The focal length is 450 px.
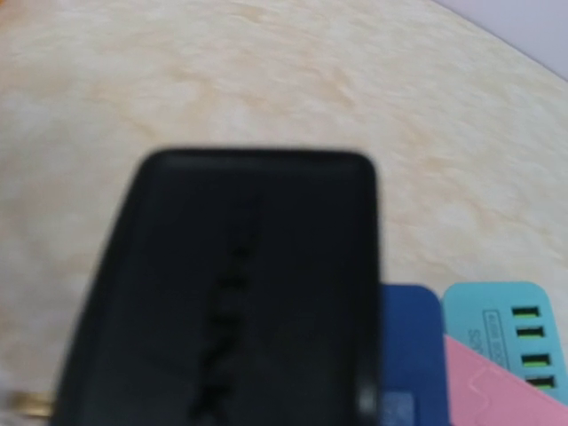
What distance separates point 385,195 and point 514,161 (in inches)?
4.34

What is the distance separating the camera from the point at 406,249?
0.234 metres

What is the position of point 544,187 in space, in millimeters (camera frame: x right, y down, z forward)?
(179, -17, 279)

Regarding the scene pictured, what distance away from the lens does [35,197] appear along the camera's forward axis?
22.5 centimetres

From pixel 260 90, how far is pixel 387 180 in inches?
4.19

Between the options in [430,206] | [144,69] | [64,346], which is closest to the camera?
[64,346]

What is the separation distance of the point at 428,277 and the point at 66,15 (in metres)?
0.341

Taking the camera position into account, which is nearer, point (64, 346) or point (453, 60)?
point (64, 346)

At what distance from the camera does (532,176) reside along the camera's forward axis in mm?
285

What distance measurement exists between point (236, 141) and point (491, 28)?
0.311 m

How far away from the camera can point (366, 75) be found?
32.8 centimetres

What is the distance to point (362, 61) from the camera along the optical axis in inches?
13.36

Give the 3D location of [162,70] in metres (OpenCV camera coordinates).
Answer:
(-0.081, -0.100, 0.303)

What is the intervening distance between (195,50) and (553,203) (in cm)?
27.3

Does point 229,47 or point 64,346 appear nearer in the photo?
point 64,346

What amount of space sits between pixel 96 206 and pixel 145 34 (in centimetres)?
17.0

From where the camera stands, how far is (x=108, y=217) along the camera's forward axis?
223 millimetres

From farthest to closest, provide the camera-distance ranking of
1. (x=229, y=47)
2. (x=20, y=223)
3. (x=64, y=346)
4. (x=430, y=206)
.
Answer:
1. (x=229, y=47)
2. (x=430, y=206)
3. (x=20, y=223)
4. (x=64, y=346)

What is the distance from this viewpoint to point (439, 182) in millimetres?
268

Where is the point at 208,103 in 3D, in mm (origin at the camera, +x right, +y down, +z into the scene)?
(-46, -71, 286)

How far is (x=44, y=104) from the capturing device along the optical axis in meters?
0.269

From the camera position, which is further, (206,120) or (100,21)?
(100,21)

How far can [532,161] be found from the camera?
0.294m
